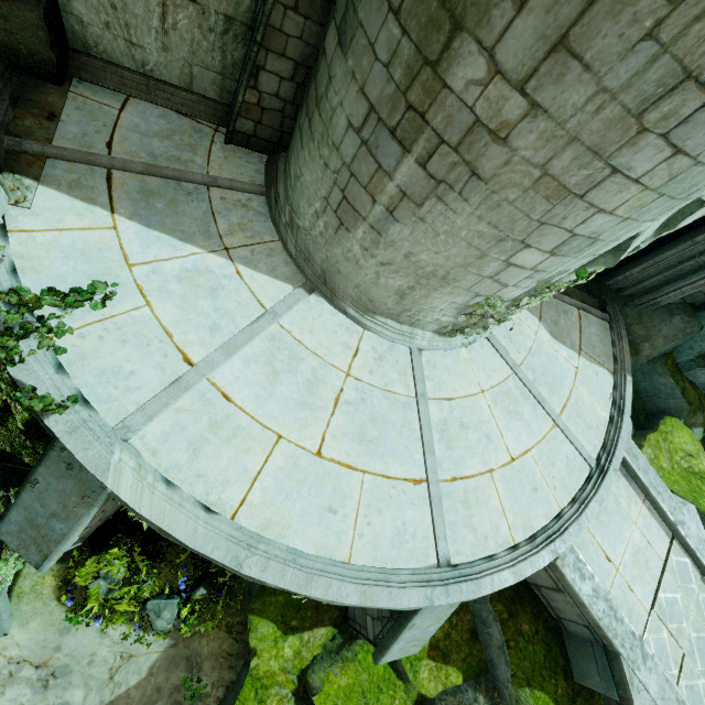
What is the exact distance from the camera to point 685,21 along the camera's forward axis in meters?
2.53

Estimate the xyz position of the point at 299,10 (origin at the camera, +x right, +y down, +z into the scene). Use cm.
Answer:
(-74, -475, 490)

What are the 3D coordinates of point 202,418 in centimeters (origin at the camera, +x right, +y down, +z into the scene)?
(-206, 90, 483)

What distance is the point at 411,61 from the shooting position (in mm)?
3596

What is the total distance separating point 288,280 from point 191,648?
24.0 feet

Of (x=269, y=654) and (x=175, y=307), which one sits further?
(x=269, y=654)

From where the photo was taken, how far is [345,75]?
435 centimetres

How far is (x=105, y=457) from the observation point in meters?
4.08

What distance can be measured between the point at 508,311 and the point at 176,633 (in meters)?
8.73

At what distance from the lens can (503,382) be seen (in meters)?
7.54

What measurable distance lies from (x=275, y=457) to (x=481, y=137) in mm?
4665

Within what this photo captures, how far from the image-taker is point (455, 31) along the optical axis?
10.5ft

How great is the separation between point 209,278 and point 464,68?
4283 mm

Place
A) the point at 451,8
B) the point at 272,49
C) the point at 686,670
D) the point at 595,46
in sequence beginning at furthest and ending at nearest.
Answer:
the point at 686,670 > the point at 272,49 > the point at 451,8 > the point at 595,46

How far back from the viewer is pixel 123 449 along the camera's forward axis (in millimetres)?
4273

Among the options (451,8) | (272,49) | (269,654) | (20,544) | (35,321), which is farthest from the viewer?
(269,654)

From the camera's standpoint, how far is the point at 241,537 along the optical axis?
14.7 feet

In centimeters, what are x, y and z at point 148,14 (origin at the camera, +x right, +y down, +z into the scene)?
(-313, -517, 540)

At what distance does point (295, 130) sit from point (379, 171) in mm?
2585

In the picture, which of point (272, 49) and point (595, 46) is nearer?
point (595, 46)

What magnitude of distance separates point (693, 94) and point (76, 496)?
7.28 metres

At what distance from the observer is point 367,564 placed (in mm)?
5066

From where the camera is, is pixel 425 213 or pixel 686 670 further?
pixel 686 670
